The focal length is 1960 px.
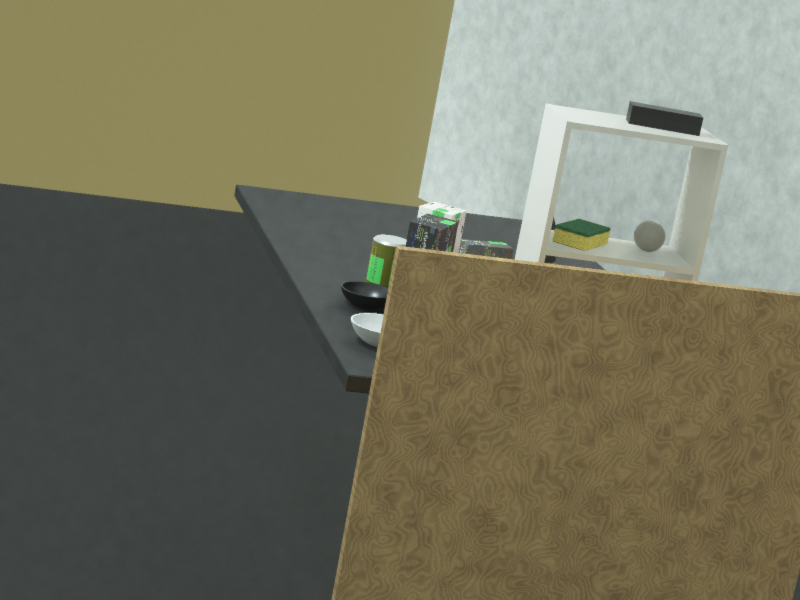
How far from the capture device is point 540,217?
3400mm

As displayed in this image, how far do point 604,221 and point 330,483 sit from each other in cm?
292.0

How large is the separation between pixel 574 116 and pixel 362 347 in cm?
54.7

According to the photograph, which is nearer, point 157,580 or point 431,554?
point 431,554

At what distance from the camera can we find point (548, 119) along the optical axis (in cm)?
342.8

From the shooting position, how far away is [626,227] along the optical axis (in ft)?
25.670

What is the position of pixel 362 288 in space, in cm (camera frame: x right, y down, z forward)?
(-7.2, -2.2, 374.1)

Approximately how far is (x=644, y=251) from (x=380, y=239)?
0.548 metres

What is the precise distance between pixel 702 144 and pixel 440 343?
0.641 metres

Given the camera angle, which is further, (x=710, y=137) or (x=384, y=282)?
(x=384, y=282)

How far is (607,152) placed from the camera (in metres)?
7.926

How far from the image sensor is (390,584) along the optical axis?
124.91 inches

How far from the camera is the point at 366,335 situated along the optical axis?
3.433m

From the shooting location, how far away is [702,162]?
11.340ft

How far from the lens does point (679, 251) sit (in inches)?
138.40

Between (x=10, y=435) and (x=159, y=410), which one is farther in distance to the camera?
(x=159, y=410)

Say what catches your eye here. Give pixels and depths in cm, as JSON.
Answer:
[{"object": "block", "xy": [664, 118], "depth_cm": 340.3}, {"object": "sponge", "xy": [581, 234], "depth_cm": 340.6}]

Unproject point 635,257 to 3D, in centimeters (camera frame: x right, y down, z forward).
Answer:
(41.4, -7.5, 343.4)
